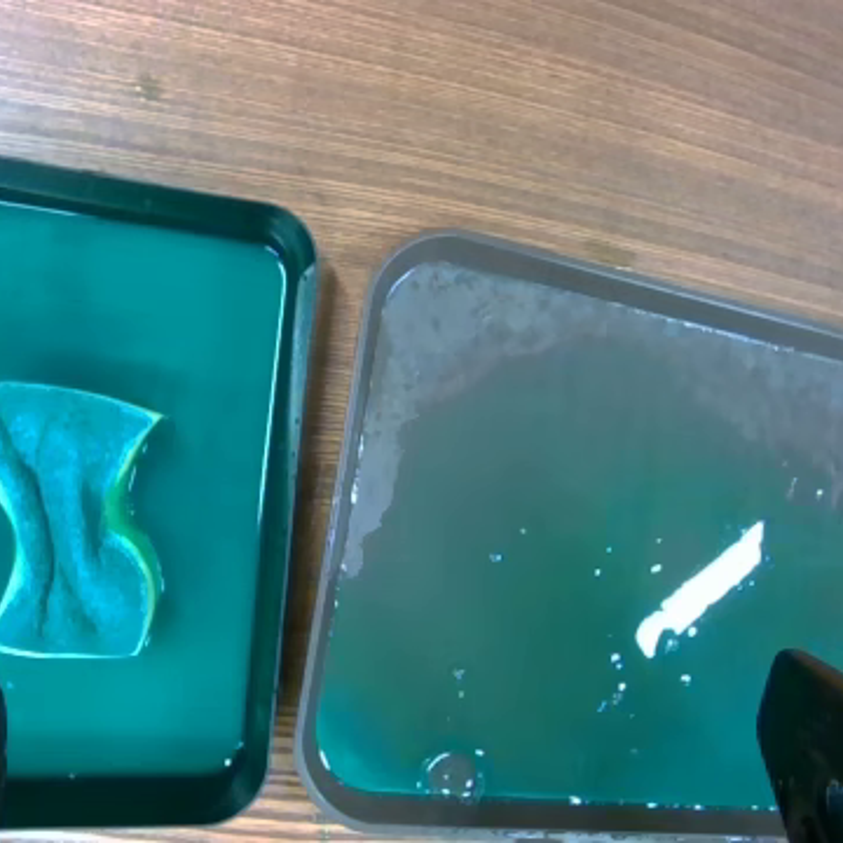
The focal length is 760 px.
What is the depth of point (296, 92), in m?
0.383
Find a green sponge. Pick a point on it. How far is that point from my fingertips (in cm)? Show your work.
Where the fingertips would meet: at (375, 693), depth ≈ 9.5 cm
Green sponge: at (62, 434), depth ≈ 31.6 cm
Forward = object depth − fingertip depth = 31.6 − 9.5 = 22.1 cm
Right of the fingertips ≈ -13.3 cm
Down from the fingertips ≈ -3.0 cm
Distance = √(forward² + right² + down²) = √(22.1² + (-13.3)² + (-3.0)²) = 26.0 cm
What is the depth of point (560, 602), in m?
0.407
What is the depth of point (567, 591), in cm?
40.8
